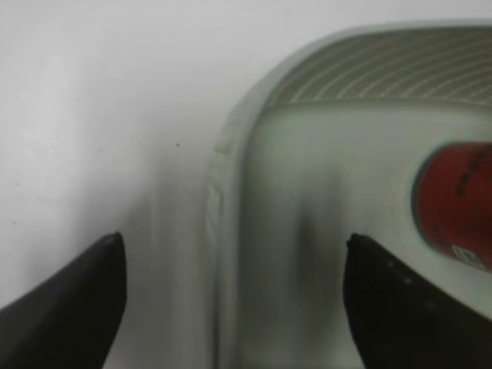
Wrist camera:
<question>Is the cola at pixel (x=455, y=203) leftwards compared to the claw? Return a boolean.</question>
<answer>false</answer>
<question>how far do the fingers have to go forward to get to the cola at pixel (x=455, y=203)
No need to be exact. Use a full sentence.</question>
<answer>Projected onto the approach axis, the distance from the fingertips to the cola at pixel (x=455, y=203) comes to 5cm.</answer>
